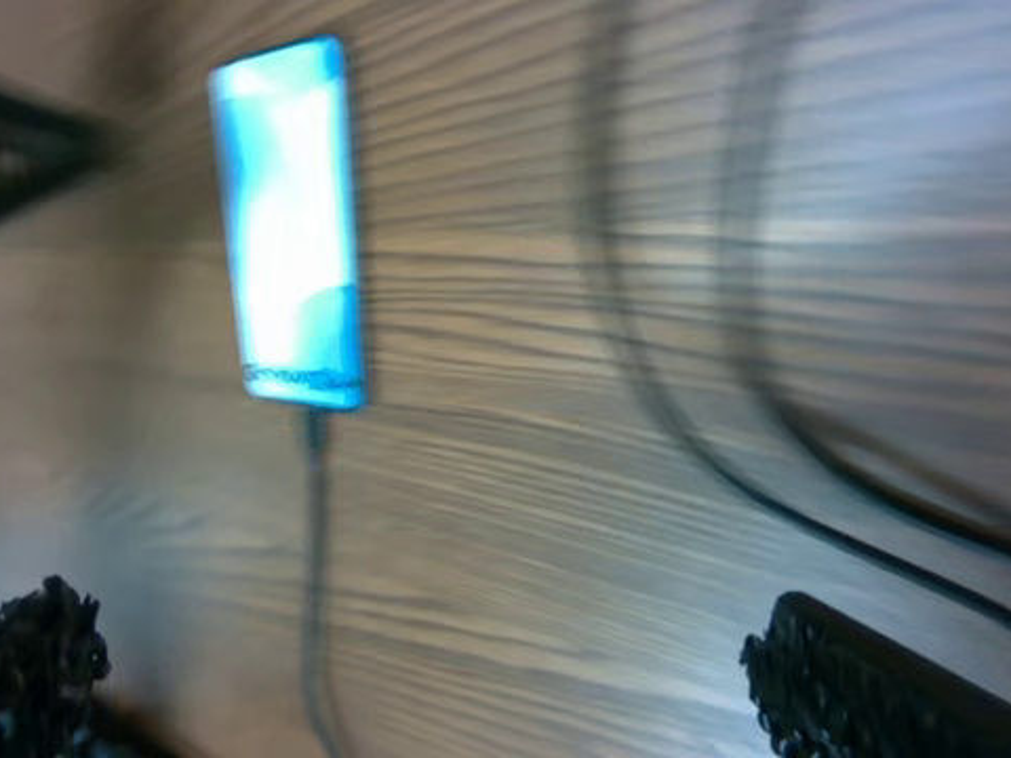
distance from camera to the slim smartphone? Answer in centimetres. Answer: The slim smartphone sits about 29.0 cm away.
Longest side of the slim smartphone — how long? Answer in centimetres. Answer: About 15.5 cm.
